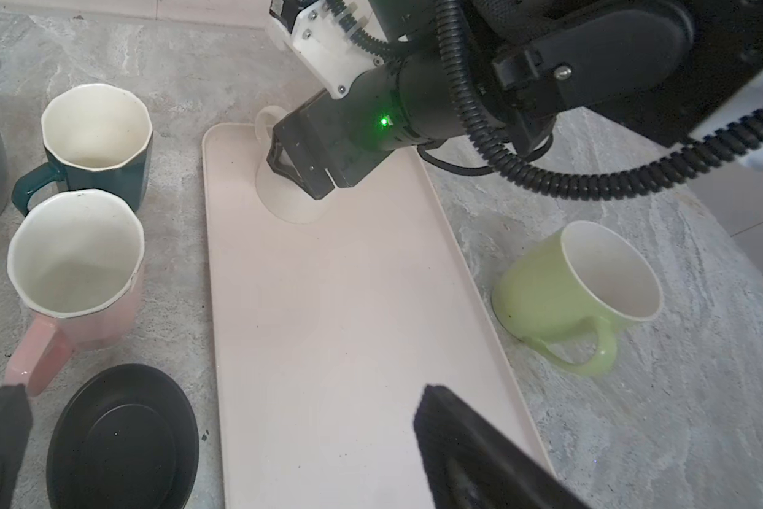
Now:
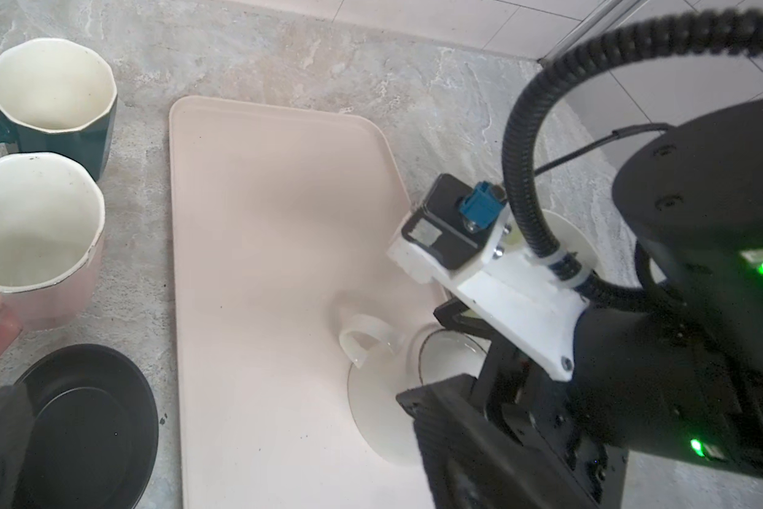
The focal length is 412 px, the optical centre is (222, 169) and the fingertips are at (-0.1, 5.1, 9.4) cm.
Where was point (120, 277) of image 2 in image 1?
[161, 300]
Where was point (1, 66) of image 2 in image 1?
[50, 112]
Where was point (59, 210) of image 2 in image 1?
[104, 240]
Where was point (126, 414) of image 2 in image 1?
[169, 428]
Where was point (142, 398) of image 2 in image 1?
[183, 415]
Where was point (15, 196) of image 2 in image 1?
[65, 230]
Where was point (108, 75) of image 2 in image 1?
[144, 113]
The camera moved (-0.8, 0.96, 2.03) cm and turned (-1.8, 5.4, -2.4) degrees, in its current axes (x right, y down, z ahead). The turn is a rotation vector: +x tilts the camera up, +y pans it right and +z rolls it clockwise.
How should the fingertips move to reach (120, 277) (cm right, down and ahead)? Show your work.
Match in image 1: (161, 300)
Lens distortion: small
Corrected for the turn = (161, 300) rotated by (1.8, -5.4, 2.4) degrees = (116, 285)
Shift in y = 285 - 277 = 8 px, too small to triangulate
Depth ≈ 34.3 cm
Right of the camera ≈ -8.4 cm
Down from the camera ≈ 8.4 cm
Offset = (right, down, depth) - fingertips = (-8.4, 8.4, 34.3) - (-0.1, 5.1, 9.4) = (-8.3, 3.3, 24.9) cm
Is that point where the fingertips would close? no
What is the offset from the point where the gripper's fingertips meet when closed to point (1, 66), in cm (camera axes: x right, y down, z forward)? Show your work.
Match in image 1: (50, 112)
Lens distortion: small, but non-square pixels can throw off triangulation
Depth ≈ 28.2 cm
Right of the camera ≈ -15.1 cm
Down from the camera ≈ -6.6 cm
Offset = (right, down, depth) - fingertips = (-15.1, -6.6, 28.2) - (-0.1, 5.1, 9.4) = (-15.0, -11.7, 18.8) cm
Is that point where the fingertips would close? no
